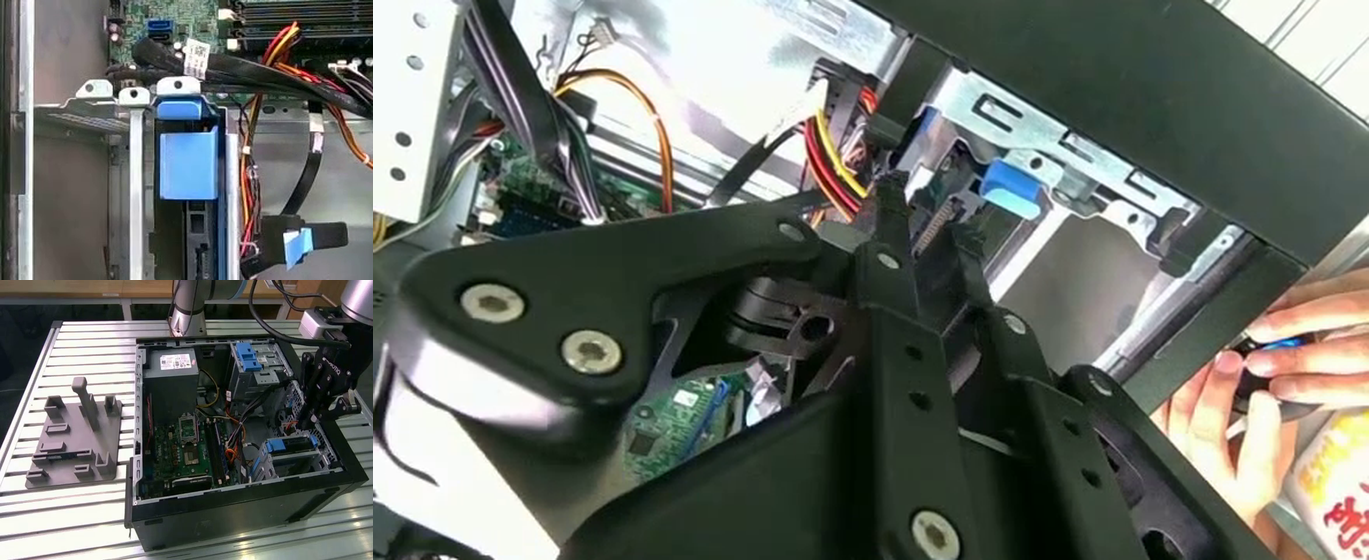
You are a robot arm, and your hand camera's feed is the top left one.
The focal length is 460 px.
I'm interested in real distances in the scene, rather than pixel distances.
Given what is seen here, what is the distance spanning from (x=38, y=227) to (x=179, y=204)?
8.4 cm

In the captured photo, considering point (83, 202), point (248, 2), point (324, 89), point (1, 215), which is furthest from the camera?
point (248, 2)

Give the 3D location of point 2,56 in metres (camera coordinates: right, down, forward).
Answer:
(-0.068, -0.031, 0.176)

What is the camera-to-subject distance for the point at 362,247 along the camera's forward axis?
314mm

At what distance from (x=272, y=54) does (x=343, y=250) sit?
15.4cm

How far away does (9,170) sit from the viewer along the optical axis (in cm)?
17.7

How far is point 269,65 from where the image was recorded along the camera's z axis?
0.842 feet

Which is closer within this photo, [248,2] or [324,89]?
[324,89]

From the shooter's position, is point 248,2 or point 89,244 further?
point 248,2

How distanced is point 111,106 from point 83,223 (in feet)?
0.368

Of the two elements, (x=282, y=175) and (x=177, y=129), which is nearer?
(x=177, y=129)

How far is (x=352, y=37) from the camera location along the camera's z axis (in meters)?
0.281

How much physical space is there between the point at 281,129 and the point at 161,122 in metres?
0.163

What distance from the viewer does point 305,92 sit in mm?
253

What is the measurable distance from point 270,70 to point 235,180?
8.2 cm

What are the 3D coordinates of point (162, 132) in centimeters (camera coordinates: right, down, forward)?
(-0.9, -0.3, 18.1)

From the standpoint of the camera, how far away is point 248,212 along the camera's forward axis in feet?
0.843

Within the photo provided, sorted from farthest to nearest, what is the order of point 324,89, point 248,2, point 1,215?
point 248,2
point 324,89
point 1,215

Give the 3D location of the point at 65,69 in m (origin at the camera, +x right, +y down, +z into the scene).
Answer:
(-0.068, -0.039, 0.263)

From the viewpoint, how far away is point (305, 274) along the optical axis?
31.8cm

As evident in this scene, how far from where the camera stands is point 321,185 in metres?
0.320

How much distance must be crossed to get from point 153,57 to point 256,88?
0.063m

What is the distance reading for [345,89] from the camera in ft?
0.844
